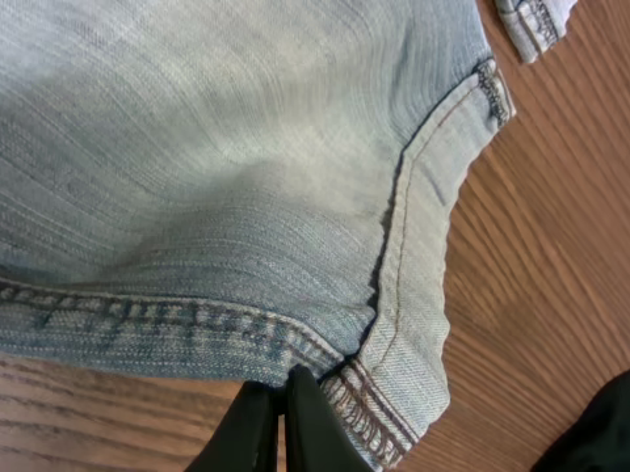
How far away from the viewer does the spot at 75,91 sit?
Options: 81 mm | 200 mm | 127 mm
127 mm
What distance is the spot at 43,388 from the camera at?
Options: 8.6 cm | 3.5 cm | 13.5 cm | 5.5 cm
13.5 cm
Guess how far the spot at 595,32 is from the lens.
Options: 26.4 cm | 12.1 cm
26.4 cm
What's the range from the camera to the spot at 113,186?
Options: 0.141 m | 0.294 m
0.141 m
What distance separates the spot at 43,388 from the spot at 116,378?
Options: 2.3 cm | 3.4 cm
2.3 cm
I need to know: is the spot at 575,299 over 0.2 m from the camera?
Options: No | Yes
Yes
